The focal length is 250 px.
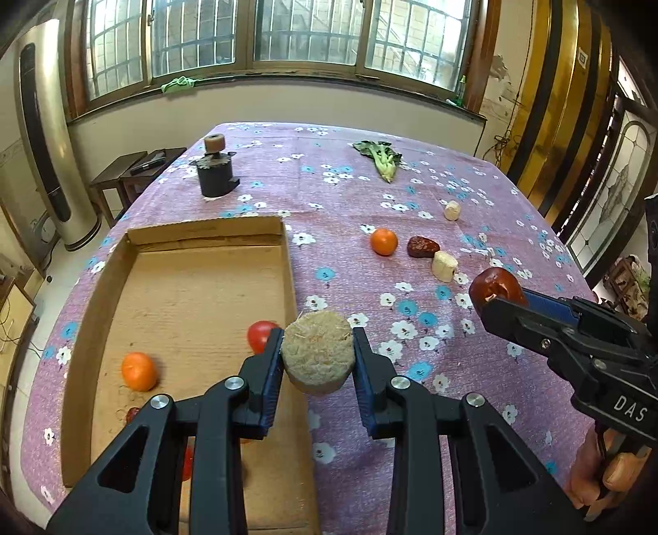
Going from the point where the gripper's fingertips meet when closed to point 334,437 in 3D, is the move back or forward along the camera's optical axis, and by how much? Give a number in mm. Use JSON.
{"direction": "forward", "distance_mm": 33}

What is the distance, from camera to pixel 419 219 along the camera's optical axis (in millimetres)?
363

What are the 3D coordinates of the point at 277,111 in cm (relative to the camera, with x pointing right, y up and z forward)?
(-20.1, 82.5, 112.9)

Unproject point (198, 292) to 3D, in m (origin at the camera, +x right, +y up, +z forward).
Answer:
(-0.122, -0.023, 0.242)

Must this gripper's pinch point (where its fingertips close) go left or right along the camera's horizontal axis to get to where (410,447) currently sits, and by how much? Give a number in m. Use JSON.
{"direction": "right", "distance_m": 0.025}

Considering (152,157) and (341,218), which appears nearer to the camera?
(341,218)

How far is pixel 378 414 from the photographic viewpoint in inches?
2.70

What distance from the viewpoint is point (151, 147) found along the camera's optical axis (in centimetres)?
119.9

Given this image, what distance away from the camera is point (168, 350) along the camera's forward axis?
19.4 cm

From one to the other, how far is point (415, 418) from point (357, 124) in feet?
4.59

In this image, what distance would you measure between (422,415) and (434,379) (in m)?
0.17

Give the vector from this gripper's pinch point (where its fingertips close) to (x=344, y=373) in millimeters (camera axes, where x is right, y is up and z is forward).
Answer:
(11, -5, -38)

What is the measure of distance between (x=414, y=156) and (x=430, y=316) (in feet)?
1.56

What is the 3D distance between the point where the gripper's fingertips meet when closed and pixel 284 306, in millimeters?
116

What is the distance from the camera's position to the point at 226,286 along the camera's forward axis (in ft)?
0.82

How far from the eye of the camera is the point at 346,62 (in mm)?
1069

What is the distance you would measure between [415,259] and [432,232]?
0.250 feet

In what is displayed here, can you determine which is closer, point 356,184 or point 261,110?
point 356,184

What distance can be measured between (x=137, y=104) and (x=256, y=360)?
5.597ft

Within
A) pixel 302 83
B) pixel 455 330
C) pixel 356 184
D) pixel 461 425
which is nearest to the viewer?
pixel 461 425

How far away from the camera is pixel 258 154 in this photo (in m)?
0.48

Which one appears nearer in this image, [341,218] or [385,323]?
[385,323]

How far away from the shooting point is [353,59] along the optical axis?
40.49 inches

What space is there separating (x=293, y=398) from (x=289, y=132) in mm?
615

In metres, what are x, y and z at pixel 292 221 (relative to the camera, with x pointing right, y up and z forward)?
(-0.032, 0.065, 0.334)

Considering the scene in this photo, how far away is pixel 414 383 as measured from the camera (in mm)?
76

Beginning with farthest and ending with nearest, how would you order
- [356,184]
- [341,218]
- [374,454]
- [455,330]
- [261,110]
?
[261,110] > [356,184] > [341,218] > [455,330] > [374,454]
